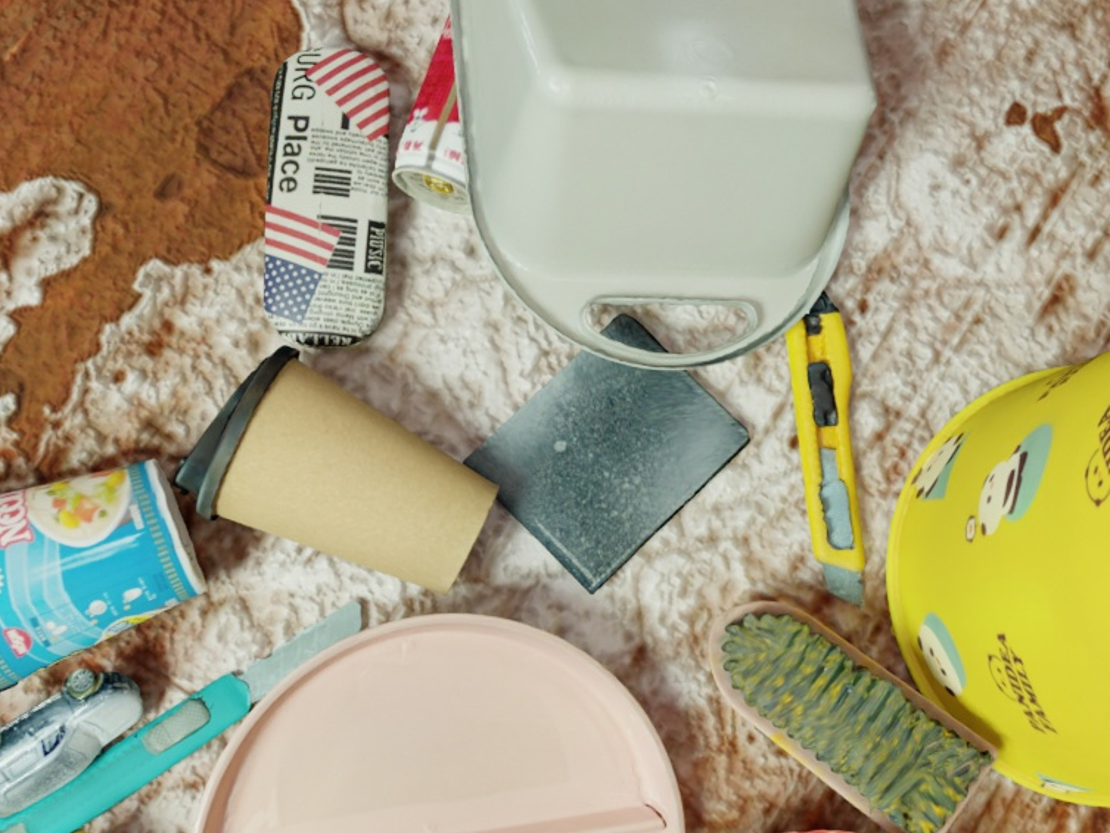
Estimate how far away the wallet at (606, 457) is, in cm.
69.9
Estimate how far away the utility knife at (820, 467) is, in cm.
70.4
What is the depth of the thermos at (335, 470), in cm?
65.9
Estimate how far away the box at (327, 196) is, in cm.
70.8
